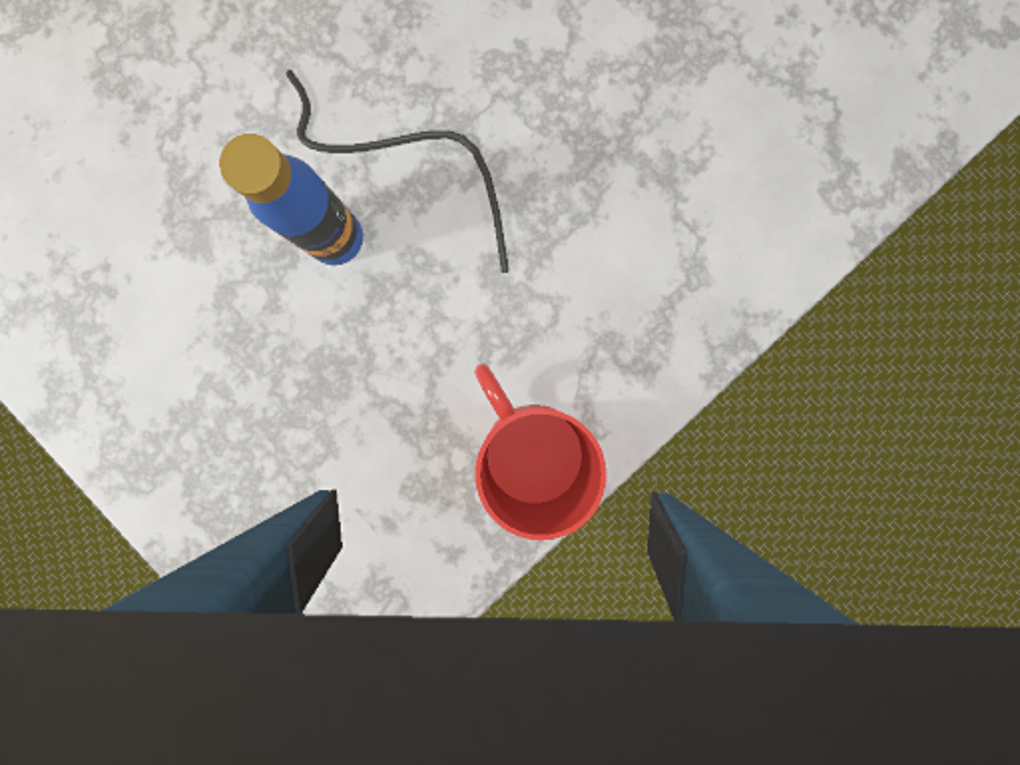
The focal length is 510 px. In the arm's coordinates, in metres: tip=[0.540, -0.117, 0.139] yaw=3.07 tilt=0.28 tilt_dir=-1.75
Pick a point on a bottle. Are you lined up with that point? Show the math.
Bottle: at (291, 200)
Where the gripper would land: (505, 438)
Offset right in the picture ≈ -0.113 m
Offset up in the picture ≈ 0.136 m
Picture right, in the arm's axes = (cos(yaw), sin(yaw)) = (cos(3.07), sin(3.07)) = (-0.997, 0.072)
Picture up, in the arm's axes = (-sin(yaw), cos(yaw)) = (-0.072, -0.997)
Move = offset right · picture right + offset up · picture up = -0.113 · (-0.997, 0.072) + 0.136 · (-0.072, -0.997) = (0.103, -0.144) m
Target = tip + move = (0.540, -0.117) + (0.103, -0.144) = (0.643, -0.261) m
Length of the move = √(0.103² + (-0.144)²) = 0.177 m
Lined up (within 0.02 m)? 0.177 ≥ 0.02, so no
